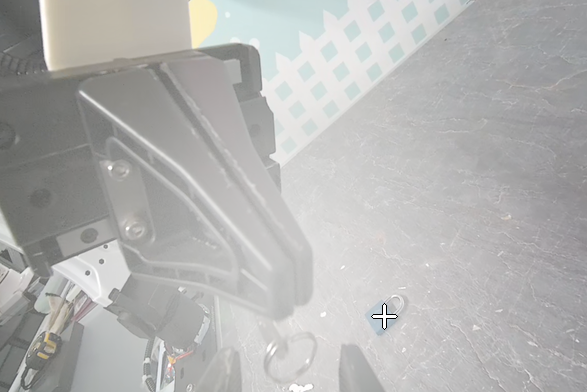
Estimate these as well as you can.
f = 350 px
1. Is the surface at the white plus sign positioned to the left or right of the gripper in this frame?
Right, judging by the image.
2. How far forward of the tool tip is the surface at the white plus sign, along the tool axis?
19.5 cm from the fingertips.
